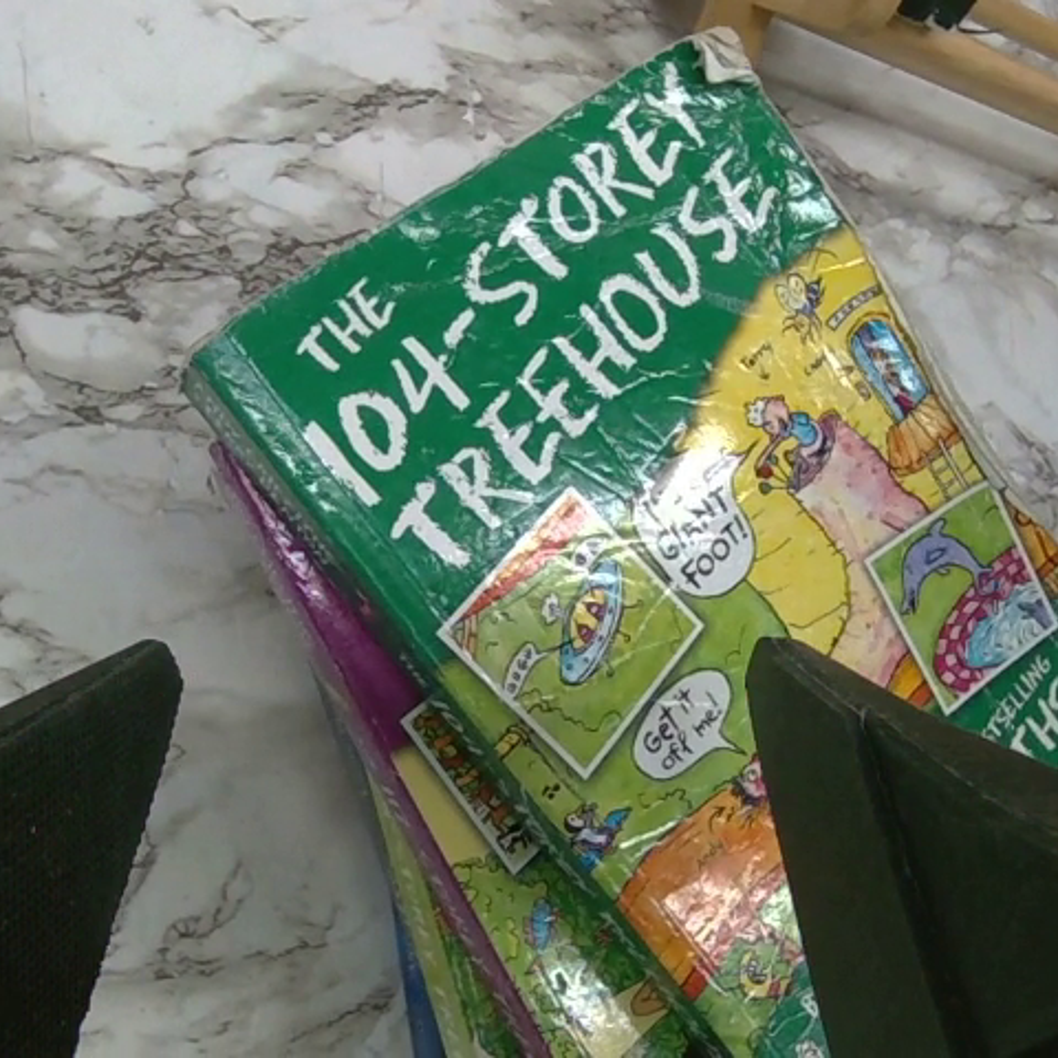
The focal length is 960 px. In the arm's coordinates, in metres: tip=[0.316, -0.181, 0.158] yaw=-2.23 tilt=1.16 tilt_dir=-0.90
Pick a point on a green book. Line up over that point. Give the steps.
Green book: pixel (585, 413)
Where the gripper would land: (389, 674)
Error right in the picture ≈ 0.030 m
Error up in the picture ≈ 0.048 m
Picture right, in the arm's axes = (cos(yaw), sin(yaw)) = (cos(-2.23), sin(-2.23)) = (-0.612, -0.790)
Picture up, in the arm's axes = (-sin(yaw), cos(yaw)) = (0.790, -0.612)
Move = error right × picture right + error up × picture up = 0.030 × (-0.612, -0.790) + 0.048 × (0.790, -0.612) = (0.020, -0.053) m
New position = tip + move = (0.316, -0.181) + (0.020, -0.053) = (0.336, -0.234) m
Distance to move = √(0.020² + (-0.053)²) = 0.057 m
Lined up to begin with (within 0.02 m)? 0.057 ≥ 0.02, so no
